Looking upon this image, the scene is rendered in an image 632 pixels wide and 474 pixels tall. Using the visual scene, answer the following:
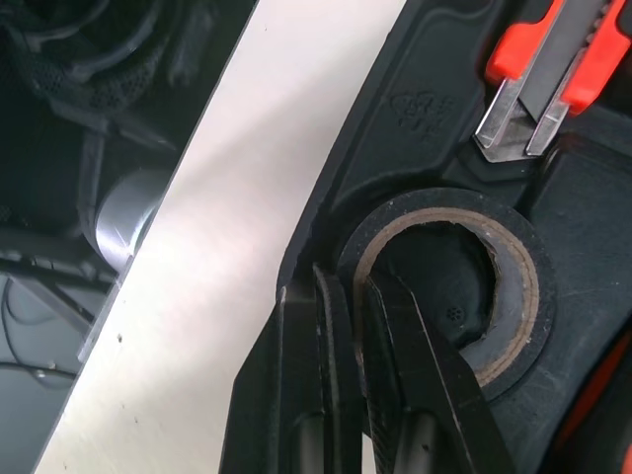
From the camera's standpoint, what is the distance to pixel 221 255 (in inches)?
5.55

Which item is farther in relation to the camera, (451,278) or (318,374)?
(451,278)

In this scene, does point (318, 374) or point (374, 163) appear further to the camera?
point (374, 163)

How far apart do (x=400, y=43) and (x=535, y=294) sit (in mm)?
71

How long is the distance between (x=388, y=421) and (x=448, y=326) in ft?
0.149

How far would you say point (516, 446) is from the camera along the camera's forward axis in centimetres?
9.3

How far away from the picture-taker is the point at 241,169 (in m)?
0.143

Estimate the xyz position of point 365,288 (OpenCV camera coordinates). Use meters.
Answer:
(0.011, 0.012, 0.086)

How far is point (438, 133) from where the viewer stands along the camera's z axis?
10.3cm

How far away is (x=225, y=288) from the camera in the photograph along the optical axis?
0.139 metres

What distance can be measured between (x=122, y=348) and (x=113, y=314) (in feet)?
0.044

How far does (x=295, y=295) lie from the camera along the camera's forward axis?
0.080 meters

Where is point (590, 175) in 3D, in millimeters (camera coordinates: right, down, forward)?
(70, -15, 97)

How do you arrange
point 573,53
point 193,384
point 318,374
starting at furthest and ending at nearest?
1. point 193,384
2. point 573,53
3. point 318,374

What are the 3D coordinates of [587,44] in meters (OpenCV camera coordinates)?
(0.070, -0.049, 0.098)

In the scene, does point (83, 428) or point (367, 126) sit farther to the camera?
point (83, 428)

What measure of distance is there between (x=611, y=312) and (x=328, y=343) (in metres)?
0.075

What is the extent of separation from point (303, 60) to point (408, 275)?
0.286 feet

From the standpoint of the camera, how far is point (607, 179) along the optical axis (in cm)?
9.6

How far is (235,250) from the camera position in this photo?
14.0 centimetres

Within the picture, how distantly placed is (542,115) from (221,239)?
10.7cm

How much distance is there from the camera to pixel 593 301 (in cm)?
9.4

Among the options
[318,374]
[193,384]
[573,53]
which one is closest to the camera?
[318,374]
